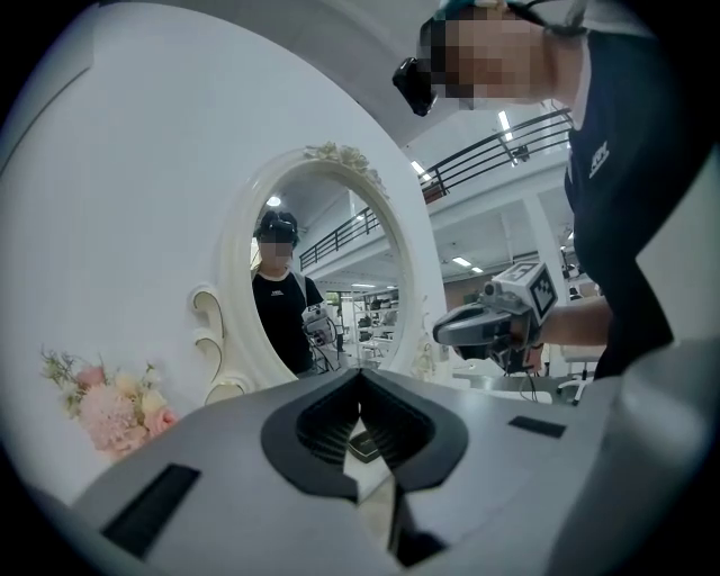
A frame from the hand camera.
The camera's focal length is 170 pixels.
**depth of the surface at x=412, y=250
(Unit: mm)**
555 millimetres or so.

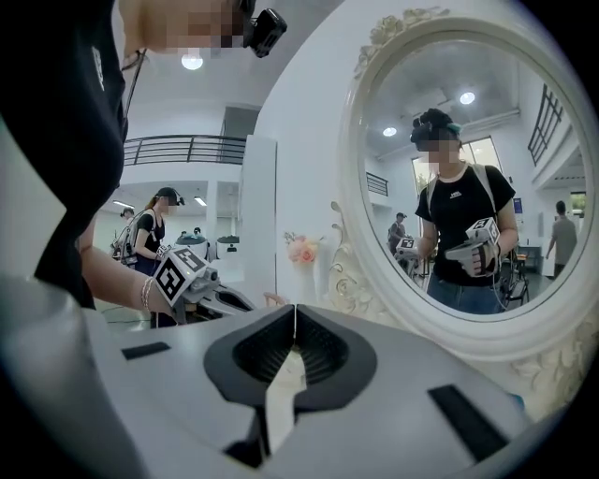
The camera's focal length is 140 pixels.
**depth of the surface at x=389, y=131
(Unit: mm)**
263 millimetres or so.

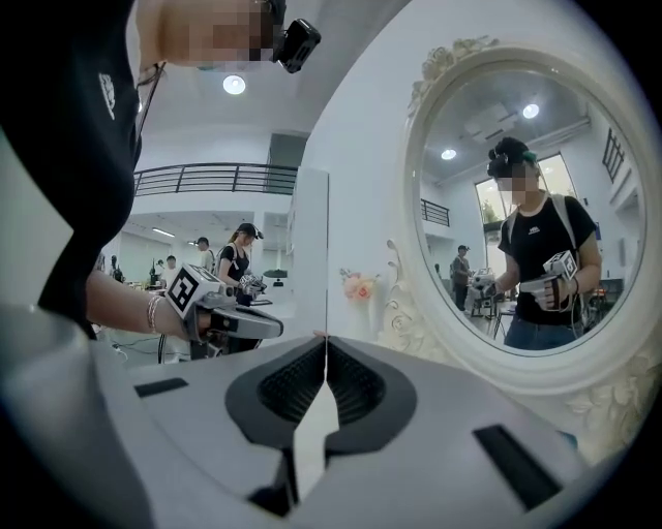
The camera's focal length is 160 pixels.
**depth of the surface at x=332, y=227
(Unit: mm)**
1052 millimetres or so.

